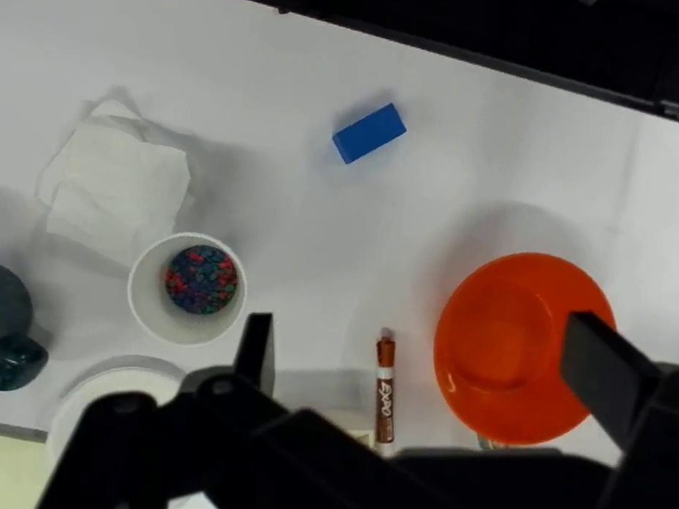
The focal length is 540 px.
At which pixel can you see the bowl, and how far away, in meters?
[504, 347], 0.543 meters

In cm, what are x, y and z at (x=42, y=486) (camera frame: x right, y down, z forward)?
(-28.7, 22.4, 50.8)

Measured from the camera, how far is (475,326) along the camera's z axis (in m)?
0.538

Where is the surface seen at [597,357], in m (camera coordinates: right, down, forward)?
(0.067, 0.027, 0.143)

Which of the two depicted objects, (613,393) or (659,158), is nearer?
(613,393)

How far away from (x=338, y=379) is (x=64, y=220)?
0.302m

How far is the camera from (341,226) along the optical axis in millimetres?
525

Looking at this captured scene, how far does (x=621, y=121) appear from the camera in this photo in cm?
55.0

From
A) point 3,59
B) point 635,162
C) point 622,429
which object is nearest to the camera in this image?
point 622,429

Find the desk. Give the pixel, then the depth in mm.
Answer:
(320, 225), 523 mm

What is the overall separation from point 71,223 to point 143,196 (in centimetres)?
7.2

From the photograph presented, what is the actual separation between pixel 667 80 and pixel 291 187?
3.898 ft

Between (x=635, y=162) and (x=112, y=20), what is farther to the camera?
(x=635, y=162)

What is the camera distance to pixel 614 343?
137mm

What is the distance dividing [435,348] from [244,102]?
29.0cm

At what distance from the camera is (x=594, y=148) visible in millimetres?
549

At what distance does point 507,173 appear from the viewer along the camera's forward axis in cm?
54.0

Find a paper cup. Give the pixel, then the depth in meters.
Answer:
[180, 324], 0.471 meters

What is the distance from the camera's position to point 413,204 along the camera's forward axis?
53.2cm

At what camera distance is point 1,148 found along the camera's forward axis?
483mm
